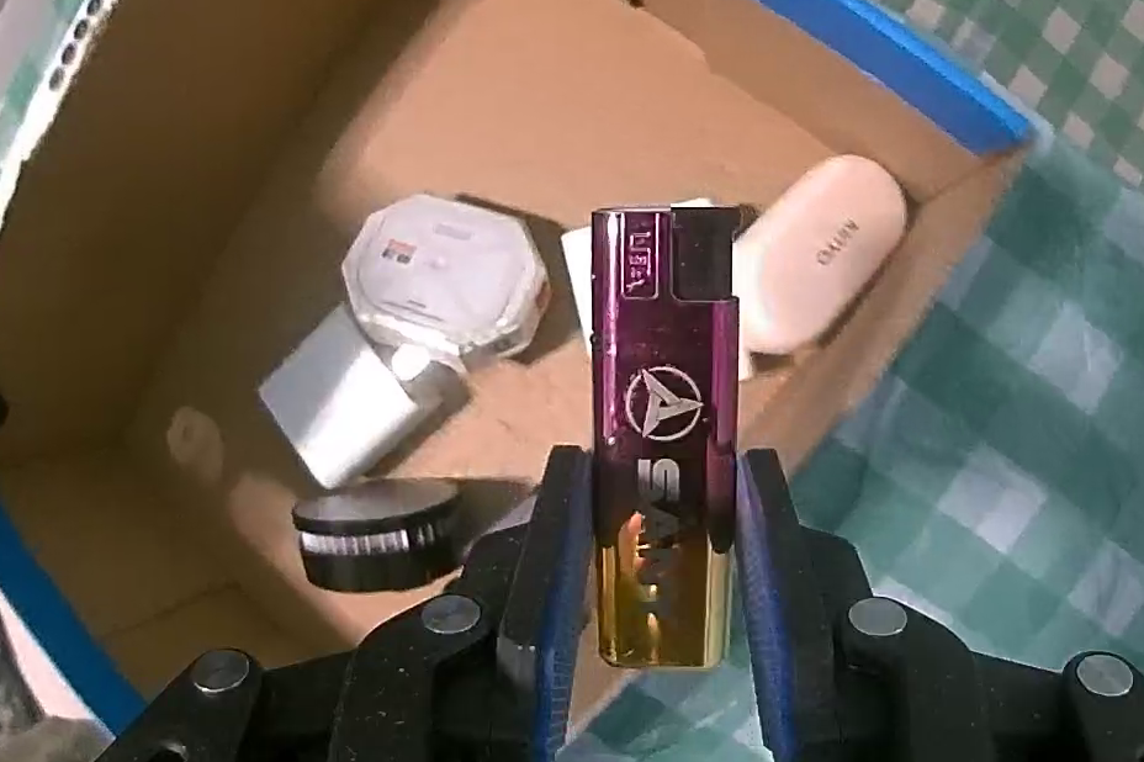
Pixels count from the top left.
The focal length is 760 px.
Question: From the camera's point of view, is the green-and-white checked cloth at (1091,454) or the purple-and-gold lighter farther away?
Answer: The green-and-white checked cloth

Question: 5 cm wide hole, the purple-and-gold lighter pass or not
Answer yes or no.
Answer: Yes

